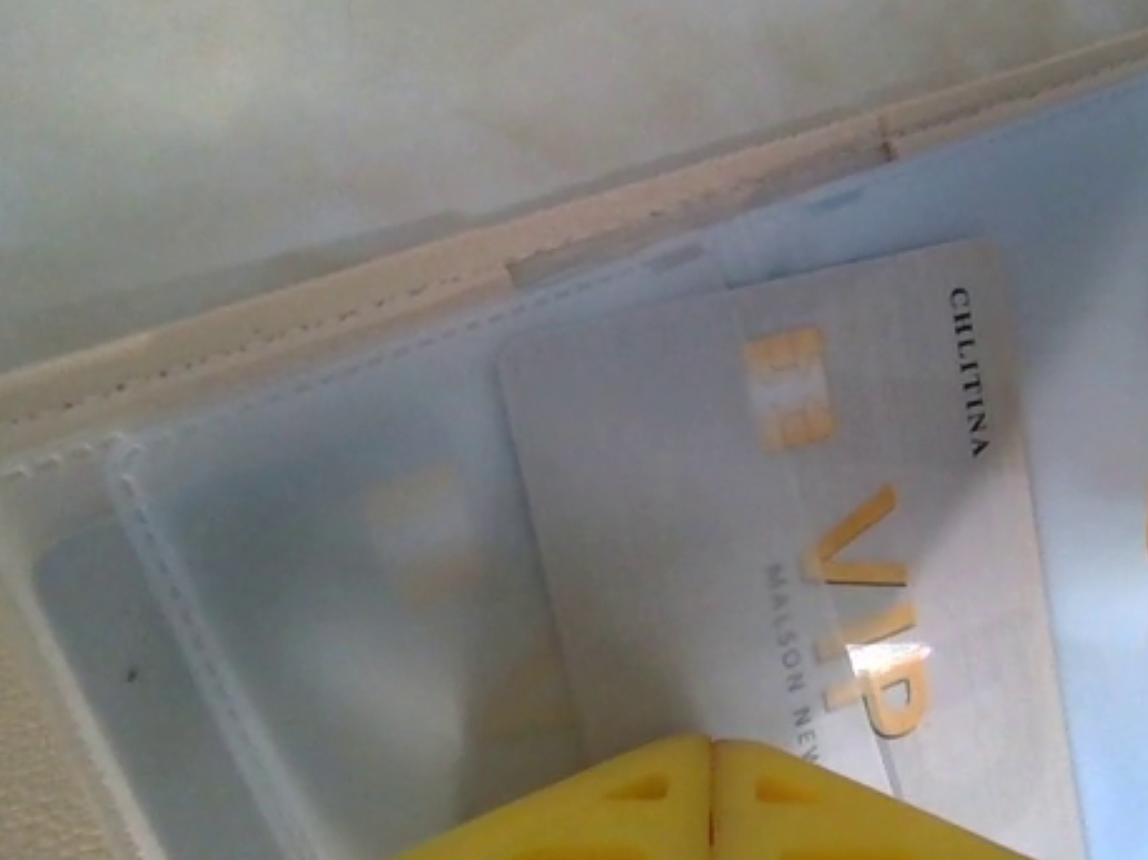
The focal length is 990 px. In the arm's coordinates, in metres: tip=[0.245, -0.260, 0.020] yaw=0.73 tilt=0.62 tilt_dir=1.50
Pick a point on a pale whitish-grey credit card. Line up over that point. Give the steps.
Pale whitish-grey credit card: pixel (778, 487)
Going straight down, the gripper lands at: (679, 767)
Gap right in the image ≈ 0.011 m
Gap up in the image ≈ 0.028 m
Image right, in the arm's axes = (cos(yaw), sin(yaw)) = (cos(0.73), sin(0.73)) = (0.745, 0.667)
Image up, in the arm's axes = (-sin(yaw), cos(yaw)) = (-0.667, 0.745)
Move = gap right · image right + gap up · image up = 0.011 · (0.745, 0.667) + 0.028 · (-0.667, 0.745) = (-0.010, 0.028) m
Target = tip + move = (0.245, -0.260) + (-0.010, 0.028) = (0.235, -0.232) m
Distance to move = √((-0.010)² + 0.028²) = 0.030 m
Lined up to begin with (within 0.02 m)? 0.030 ≥ 0.02, so no
